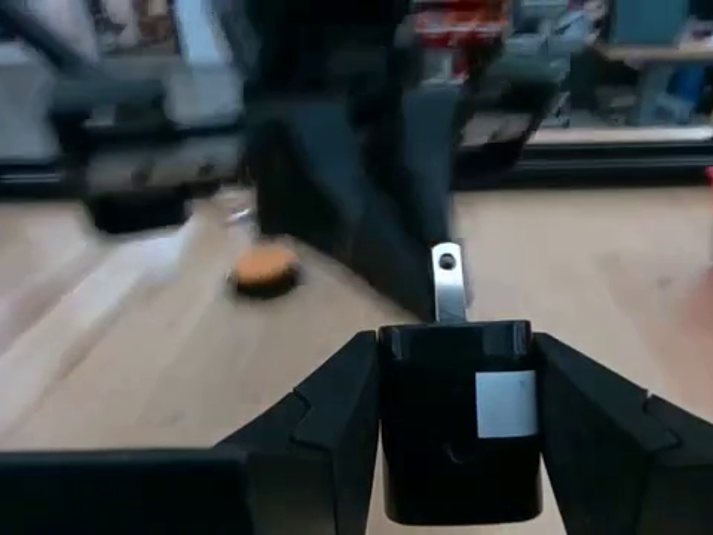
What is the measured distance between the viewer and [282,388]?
0.738 ft

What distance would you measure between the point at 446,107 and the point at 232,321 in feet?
0.563

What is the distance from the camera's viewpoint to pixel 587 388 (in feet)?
0.239

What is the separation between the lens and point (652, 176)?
15.04 inches

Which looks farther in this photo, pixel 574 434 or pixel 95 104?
pixel 95 104

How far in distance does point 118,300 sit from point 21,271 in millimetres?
96

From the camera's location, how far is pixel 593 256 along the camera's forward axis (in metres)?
0.300

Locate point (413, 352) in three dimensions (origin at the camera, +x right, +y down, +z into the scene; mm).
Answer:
(11, 17, 93)

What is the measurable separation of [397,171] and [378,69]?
1.76 inches

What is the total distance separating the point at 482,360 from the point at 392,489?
0.030 meters

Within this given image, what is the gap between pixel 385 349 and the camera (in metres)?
0.095

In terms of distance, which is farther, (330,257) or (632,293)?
(632,293)

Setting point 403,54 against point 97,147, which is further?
point 403,54

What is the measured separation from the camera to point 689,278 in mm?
267

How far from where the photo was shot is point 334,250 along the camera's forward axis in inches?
6.29

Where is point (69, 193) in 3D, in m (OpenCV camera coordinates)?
(-0.256, -0.066, 0.460)

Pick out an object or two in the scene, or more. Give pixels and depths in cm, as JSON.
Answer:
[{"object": "small black plug adapter", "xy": [456, 416], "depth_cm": 8.9}]

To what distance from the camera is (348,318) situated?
267mm
